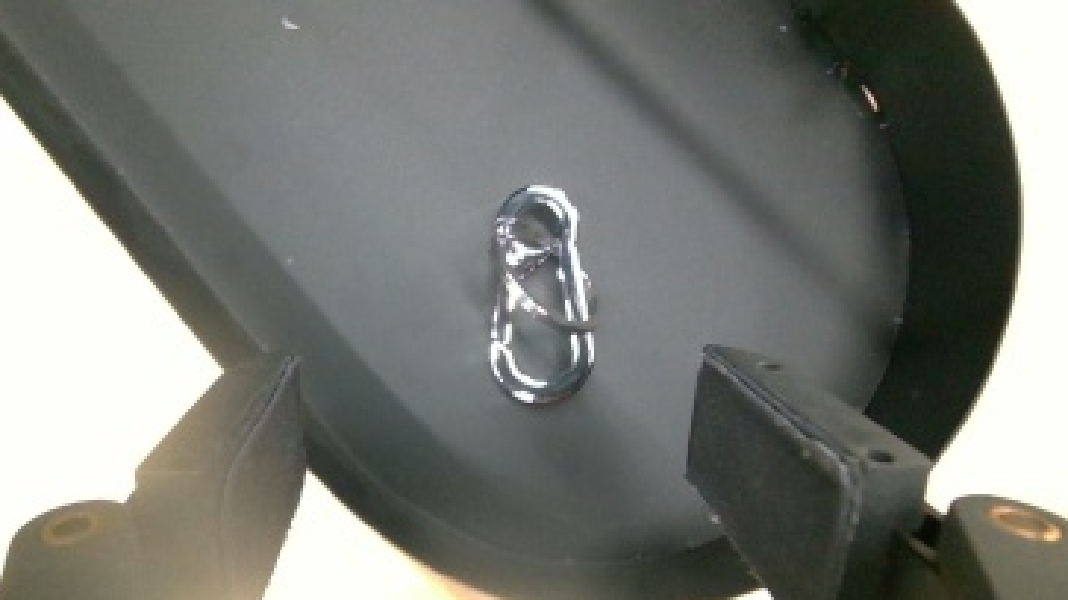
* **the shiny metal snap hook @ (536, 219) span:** 5 centimetres
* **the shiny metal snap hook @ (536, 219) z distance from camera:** 15 centimetres
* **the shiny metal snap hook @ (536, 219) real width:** 2 centimetres
